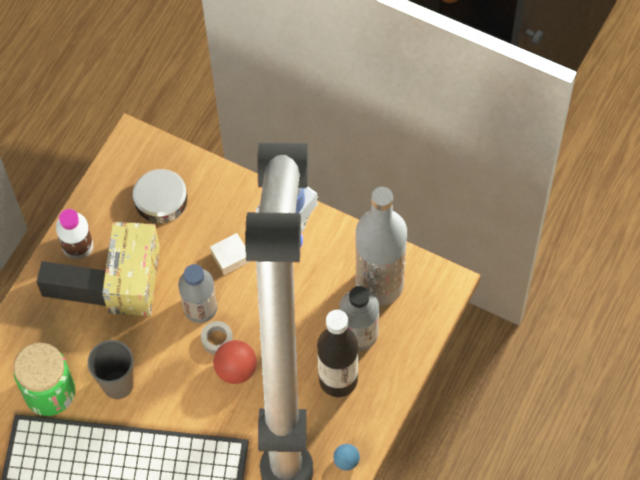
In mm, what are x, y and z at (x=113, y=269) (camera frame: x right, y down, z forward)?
(-316, 45, 2723)

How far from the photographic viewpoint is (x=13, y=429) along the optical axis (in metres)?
2.681

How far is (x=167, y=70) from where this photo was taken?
152.39 inches

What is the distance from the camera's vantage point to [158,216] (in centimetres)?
281.5

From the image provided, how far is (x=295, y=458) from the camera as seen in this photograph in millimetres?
2551

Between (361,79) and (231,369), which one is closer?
(231,369)

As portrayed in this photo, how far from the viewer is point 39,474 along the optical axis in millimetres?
2646

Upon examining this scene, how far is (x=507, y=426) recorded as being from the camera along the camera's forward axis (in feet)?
11.490

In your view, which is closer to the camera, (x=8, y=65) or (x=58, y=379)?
(x=58, y=379)

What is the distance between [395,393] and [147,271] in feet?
1.386

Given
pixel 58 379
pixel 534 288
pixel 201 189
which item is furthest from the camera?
pixel 534 288

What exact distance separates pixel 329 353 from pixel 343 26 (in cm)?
62.4

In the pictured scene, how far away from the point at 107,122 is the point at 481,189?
0.997m

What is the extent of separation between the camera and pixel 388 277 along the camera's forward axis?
268.2 cm

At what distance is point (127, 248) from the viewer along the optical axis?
2738 mm

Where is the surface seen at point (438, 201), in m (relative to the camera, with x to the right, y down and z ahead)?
(0.220, -0.071, 3.298)

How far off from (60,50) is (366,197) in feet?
2.862

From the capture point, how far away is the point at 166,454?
8.715ft

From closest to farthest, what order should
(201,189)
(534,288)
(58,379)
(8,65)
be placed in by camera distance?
(58,379), (201,189), (534,288), (8,65)

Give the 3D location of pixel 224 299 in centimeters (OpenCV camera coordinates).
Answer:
(-15.0, 9.3, 278.3)

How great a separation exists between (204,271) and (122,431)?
27.0cm

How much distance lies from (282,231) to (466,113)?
0.892 m

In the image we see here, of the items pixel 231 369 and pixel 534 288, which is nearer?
pixel 231 369
